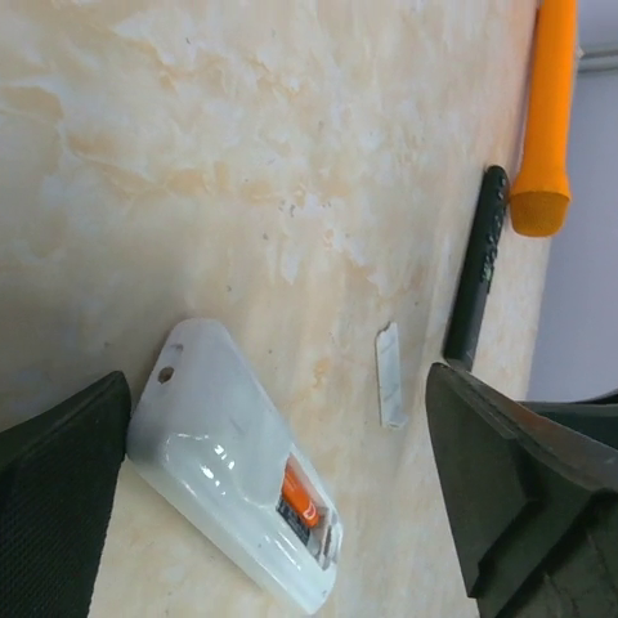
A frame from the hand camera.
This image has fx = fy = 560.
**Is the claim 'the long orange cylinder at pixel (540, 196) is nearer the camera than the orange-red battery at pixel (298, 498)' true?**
No.

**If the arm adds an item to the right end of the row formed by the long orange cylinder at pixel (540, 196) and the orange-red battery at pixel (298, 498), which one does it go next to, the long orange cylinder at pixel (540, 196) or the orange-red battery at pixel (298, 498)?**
The long orange cylinder.

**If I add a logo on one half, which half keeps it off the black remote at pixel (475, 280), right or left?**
Left.

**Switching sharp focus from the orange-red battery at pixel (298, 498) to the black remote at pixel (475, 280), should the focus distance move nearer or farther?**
Farther.

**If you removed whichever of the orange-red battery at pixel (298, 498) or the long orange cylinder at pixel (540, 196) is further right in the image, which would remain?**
The orange-red battery.

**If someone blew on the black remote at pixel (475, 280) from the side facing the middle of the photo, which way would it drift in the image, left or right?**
Right.

